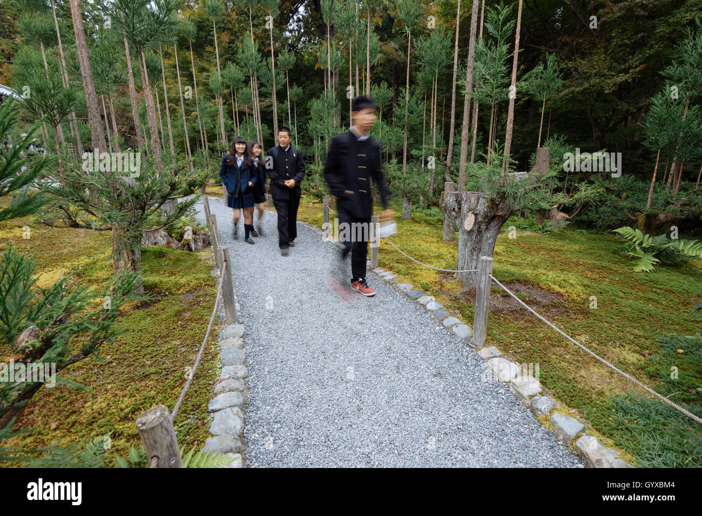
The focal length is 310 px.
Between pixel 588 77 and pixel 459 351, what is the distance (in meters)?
12.5

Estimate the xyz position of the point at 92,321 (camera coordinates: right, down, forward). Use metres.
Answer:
(-1.57, 0.38, 1.87)

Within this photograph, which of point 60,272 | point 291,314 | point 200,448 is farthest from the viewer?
point 60,272

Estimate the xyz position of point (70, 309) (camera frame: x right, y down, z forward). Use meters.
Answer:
(-1.72, 0.32, 1.89)

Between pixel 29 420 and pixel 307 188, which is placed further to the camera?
pixel 307 188

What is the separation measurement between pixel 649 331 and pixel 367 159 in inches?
177

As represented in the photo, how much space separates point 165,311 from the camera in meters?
4.36

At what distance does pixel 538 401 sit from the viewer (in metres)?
2.83

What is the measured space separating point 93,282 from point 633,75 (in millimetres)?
15818

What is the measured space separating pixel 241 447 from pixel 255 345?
1454mm

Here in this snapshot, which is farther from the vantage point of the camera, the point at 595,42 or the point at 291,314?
the point at 595,42

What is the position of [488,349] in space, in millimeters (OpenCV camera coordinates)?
(1626, 1086, 3641)

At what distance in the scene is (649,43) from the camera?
1063 centimetres

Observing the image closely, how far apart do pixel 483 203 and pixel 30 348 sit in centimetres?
518

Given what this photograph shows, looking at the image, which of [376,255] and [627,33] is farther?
[627,33]

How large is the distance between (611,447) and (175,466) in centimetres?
306

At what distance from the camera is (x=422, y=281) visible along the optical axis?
5.54 m

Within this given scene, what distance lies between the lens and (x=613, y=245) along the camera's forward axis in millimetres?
9383

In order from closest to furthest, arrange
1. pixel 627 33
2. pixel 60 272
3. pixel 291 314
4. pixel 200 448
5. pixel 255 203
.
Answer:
pixel 200 448 → pixel 291 314 → pixel 60 272 → pixel 255 203 → pixel 627 33

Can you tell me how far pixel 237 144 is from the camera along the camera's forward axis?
6.91 metres

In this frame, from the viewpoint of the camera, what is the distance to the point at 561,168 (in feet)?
15.5

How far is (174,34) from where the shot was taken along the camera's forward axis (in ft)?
25.4

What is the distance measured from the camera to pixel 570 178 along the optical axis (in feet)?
43.8
